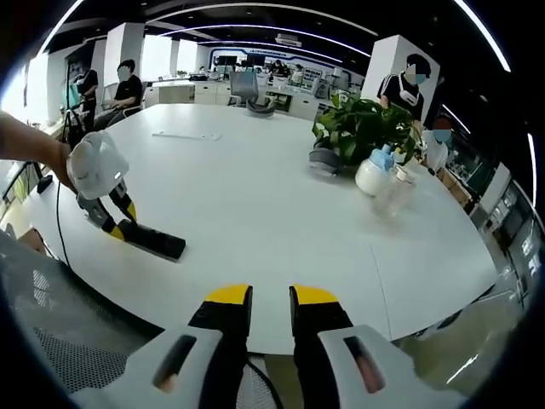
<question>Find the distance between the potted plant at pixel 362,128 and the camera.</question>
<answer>about 17.5 inches</answer>
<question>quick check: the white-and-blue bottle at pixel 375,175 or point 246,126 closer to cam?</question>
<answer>the white-and-blue bottle at pixel 375,175</answer>
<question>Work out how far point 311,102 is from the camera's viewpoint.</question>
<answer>about 94.0 inches</answer>
